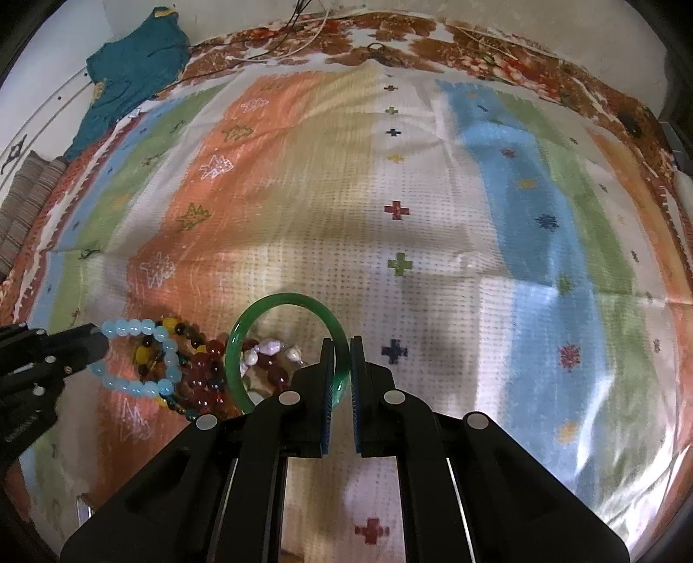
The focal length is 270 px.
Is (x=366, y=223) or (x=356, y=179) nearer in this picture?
(x=366, y=223)

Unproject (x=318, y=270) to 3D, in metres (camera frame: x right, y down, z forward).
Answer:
(-0.018, -0.009, 0.178)

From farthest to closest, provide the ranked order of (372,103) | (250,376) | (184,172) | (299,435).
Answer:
(372,103) → (184,172) → (250,376) → (299,435)

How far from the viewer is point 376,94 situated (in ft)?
0.953

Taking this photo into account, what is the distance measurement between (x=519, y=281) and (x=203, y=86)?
62.7 cm

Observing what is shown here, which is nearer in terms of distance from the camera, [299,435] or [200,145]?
[299,435]

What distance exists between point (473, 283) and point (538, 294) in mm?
60

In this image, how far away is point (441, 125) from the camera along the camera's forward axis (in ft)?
0.850

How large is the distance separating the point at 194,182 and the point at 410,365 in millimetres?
270

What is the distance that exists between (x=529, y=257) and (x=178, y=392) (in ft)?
0.921

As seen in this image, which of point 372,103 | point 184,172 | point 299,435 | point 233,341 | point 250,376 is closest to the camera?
point 299,435

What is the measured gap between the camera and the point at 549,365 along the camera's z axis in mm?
142

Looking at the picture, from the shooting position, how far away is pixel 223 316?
0.175 metres

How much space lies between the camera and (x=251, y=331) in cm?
17.0

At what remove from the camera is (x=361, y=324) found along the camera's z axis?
0.166 m

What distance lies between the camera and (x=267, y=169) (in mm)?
236

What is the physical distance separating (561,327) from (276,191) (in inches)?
10.26

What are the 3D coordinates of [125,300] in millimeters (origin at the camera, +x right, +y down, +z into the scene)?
(-199, 16, 179)

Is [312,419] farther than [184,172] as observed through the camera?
No

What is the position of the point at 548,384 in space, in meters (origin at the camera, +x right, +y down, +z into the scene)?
(0.143, 0.071, 0.137)

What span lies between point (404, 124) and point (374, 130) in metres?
0.039

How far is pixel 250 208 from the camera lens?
8.36 inches

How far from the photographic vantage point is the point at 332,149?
0.241 meters
